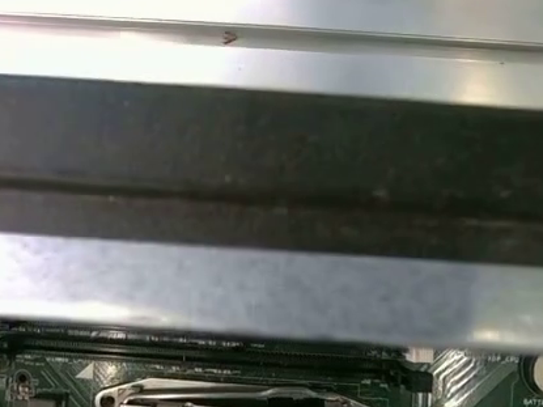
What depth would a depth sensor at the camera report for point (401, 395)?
182 millimeters
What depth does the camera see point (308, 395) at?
178 millimeters
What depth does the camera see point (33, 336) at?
177 millimeters
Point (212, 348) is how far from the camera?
174 millimeters
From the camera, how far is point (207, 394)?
181 millimeters
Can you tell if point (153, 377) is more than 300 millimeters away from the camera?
no
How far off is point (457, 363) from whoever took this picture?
182 millimeters
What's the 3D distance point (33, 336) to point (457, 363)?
149 millimeters
